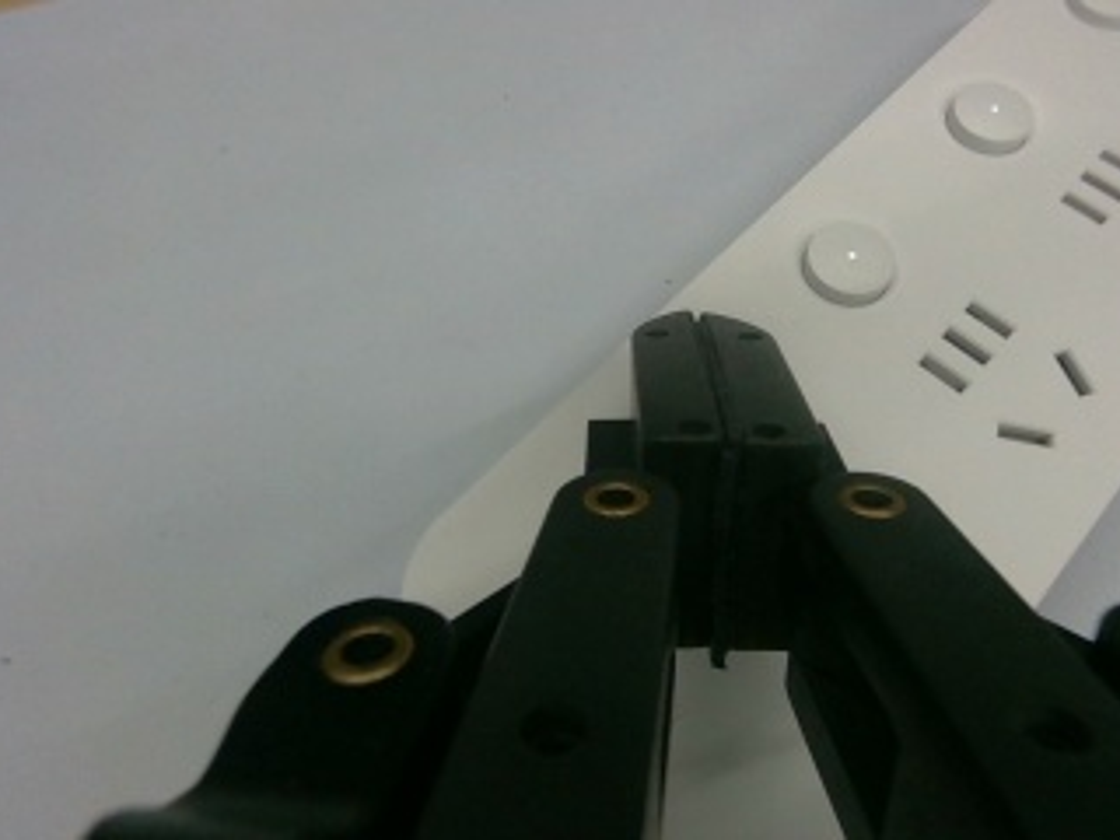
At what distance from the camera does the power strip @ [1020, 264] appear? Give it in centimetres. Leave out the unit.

12.2

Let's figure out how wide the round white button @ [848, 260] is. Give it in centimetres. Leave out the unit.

1.5

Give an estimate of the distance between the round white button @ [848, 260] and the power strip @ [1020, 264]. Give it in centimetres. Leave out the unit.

2.8

